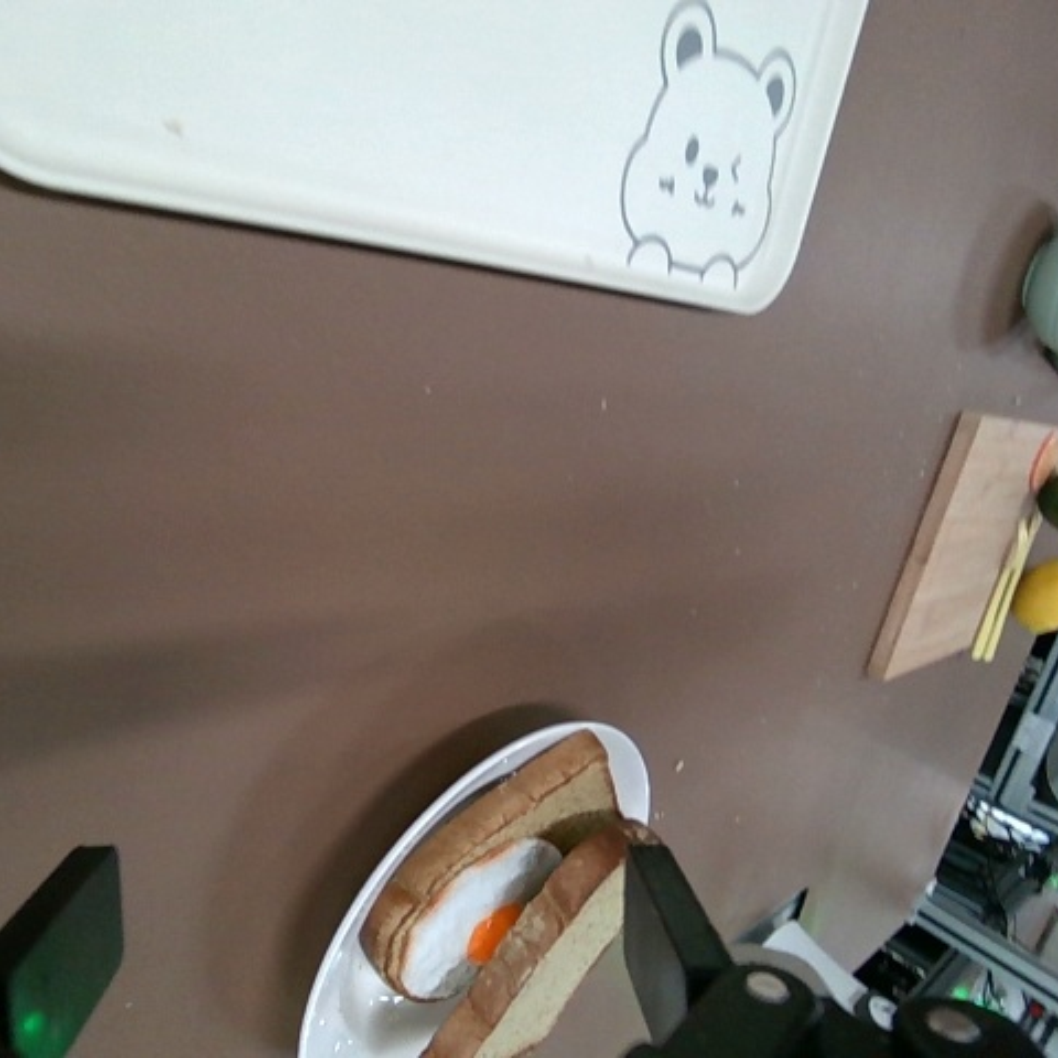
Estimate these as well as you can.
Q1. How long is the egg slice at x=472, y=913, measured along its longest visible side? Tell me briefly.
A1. Looks like 8.8 cm.

